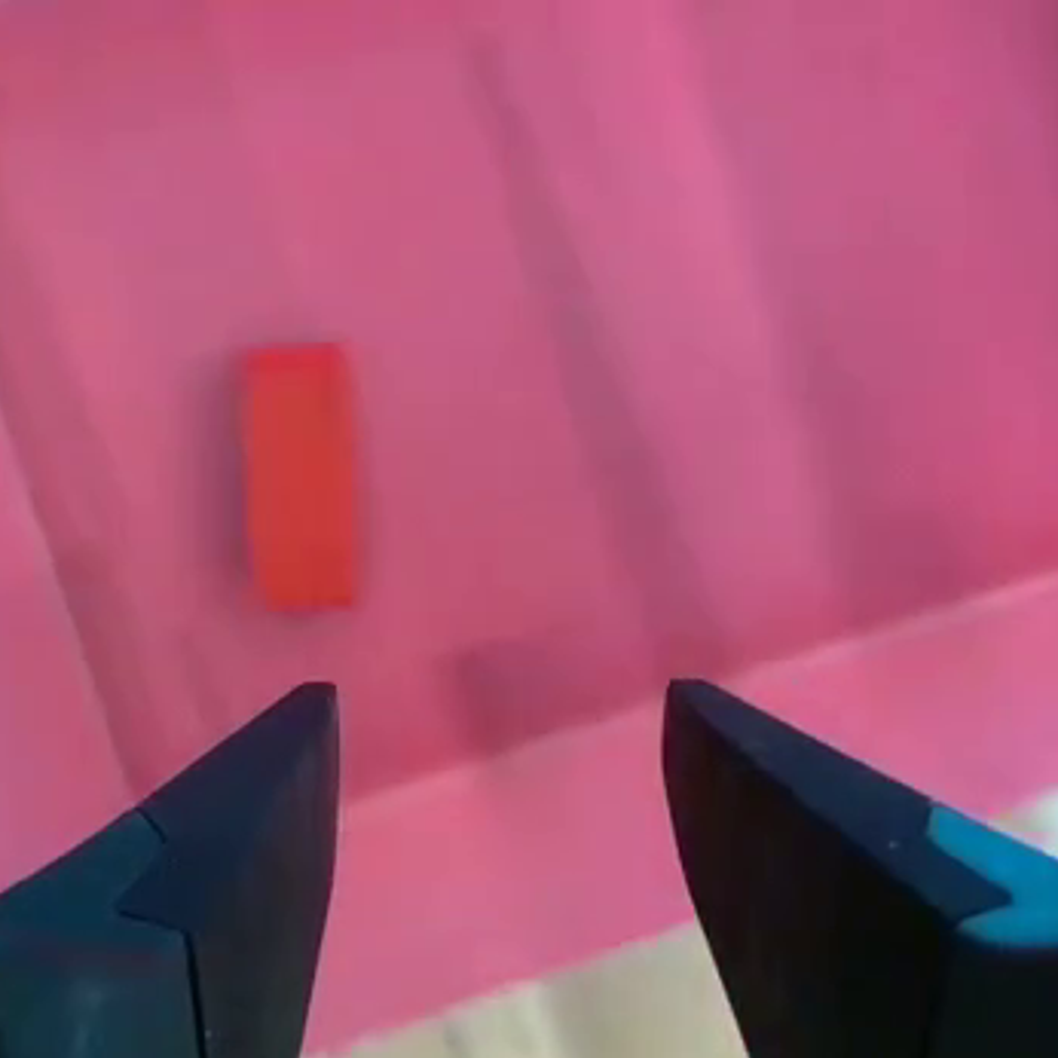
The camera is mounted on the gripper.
So how far away from us is the red eraser in this picture? Use cm. Round it. Just the number.
19
Looking at the picture, what's the actual width of the red eraser? Use cm. Round it. Just the number.
2
Could you tell me how long the red eraser is in the real world? Use cm. Round it. Just the number.
5
